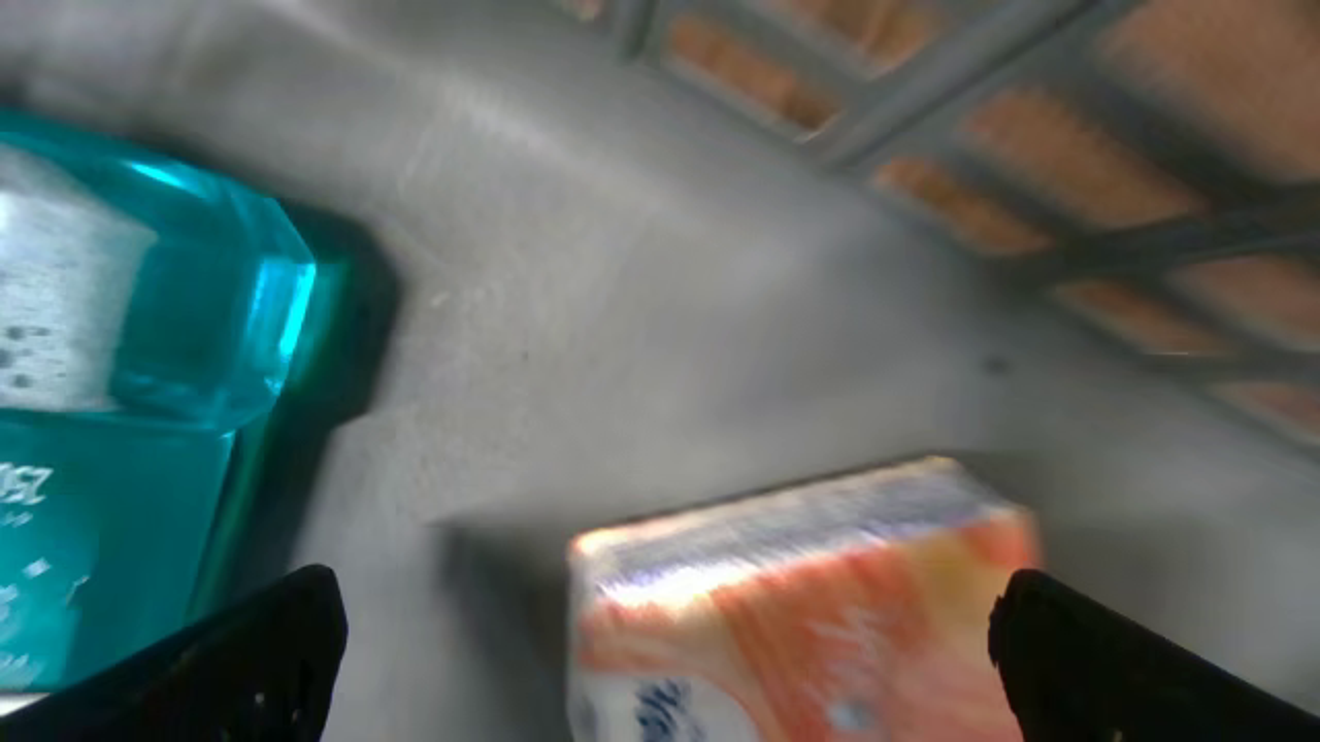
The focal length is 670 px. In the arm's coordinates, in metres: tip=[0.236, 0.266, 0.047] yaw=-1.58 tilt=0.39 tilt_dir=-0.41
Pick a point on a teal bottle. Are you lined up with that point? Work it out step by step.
Teal bottle: at (157, 268)
Where the gripper would land: (649, 584)
Offset right in the image: about -0.063 m
Offset up in the image: about 0.047 m
Image right, in the arm's axes = (cos(yaw), sin(yaw)) = (cos(-1.58), sin(-1.58)) = (-0.009, -1.000)
Image up, in the arm's axes = (-sin(yaw), cos(yaw)) = (1.000, -0.009)
Move = offset right * image right + offset up * image up = -0.063 * (-0.009, -1.000) + 0.047 * (1.000, -0.009) = (0.048, 0.063) m
Goal = tip + move = (0.236, 0.266) + (0.048, 0.063) = (0.284, 0.329) m
Length of the move = sqrt(0.048^2 + 0.063^2) = 0.079 m
Lined up (within 0.02 m)? 0.079 >= 0.02, so no
